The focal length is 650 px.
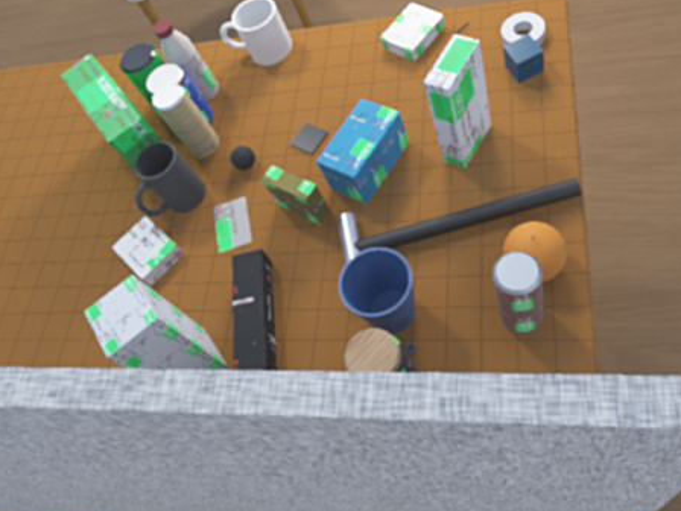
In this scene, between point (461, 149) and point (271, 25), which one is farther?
point (271, 25)

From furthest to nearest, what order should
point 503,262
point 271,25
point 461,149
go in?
1. point 271,25
2. point 461,149
3. point 503,262

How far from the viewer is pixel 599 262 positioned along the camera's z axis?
1.461 meters

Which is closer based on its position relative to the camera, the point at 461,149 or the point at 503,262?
the point at 503,262

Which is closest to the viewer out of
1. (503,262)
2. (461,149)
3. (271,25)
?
(503,262)

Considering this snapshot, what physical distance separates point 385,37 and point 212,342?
570mm

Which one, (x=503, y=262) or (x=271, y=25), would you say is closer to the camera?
(x=503, y=262)

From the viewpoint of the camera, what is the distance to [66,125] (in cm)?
123.7

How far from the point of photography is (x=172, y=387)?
0.312m

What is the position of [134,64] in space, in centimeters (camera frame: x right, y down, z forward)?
(-33.9, -31.4, 107.0)

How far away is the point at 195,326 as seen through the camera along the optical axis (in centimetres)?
90.6

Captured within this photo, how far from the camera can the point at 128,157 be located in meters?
1.001

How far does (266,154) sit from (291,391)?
31.89 inches

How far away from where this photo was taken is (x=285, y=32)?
1134mm

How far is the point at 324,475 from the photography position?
454 millimetres

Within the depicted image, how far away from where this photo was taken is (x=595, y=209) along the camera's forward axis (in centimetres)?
152.2

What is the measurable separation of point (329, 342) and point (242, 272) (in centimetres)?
16.0

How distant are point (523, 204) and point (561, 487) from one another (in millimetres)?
523

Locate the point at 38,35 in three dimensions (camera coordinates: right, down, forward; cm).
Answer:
(-114.2, -83.3, 247.1)

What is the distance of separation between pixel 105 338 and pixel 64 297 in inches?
13.39

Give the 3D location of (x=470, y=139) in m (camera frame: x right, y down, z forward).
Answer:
(0.186, -0.166, 0.918)

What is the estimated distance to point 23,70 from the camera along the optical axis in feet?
4.440

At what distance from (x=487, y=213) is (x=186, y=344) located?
1.406 feet
